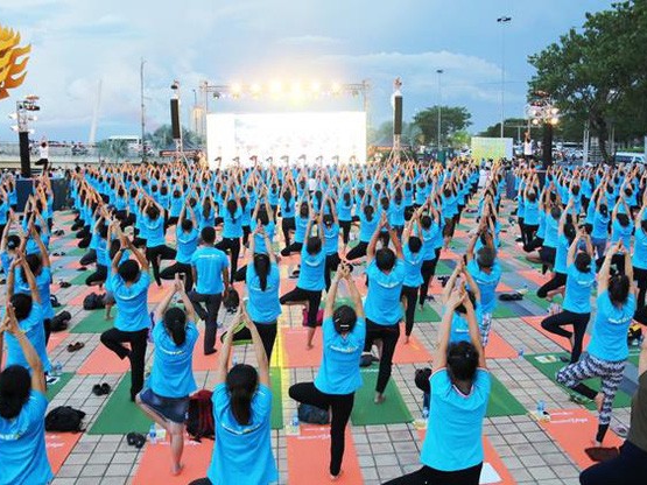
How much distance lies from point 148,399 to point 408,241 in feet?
13.8

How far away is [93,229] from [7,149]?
41139mm

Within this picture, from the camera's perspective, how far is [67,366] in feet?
27.2

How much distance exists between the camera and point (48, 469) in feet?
13.5

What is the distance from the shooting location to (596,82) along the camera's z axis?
102ft

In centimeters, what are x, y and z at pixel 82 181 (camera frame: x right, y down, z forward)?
(-686, -174, 1711)

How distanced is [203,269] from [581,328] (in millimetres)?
4853

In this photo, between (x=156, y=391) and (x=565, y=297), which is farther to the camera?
(x=565, y=297)

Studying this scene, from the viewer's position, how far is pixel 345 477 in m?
5.44

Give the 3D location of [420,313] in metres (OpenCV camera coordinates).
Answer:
(1.74, 1.27, 10.58)

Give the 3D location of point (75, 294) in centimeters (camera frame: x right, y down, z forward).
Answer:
(-507, 106, 1230)

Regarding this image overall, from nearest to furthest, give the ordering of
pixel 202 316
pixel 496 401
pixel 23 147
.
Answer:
pixel 496 401, pixel 202 316, pixel 23 147

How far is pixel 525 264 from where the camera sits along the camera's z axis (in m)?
14.5

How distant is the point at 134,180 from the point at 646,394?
17874 millimetres

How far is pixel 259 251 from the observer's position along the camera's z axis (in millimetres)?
9397

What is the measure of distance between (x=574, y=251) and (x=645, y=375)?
11.3 feet

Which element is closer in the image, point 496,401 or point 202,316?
point 496,401

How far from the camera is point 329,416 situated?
648 cm

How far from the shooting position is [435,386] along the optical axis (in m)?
3.91

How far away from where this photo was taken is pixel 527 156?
2963cm

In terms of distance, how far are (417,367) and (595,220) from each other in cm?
665

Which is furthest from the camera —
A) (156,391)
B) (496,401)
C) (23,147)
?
(23,147)

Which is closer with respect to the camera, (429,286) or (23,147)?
(429,286)
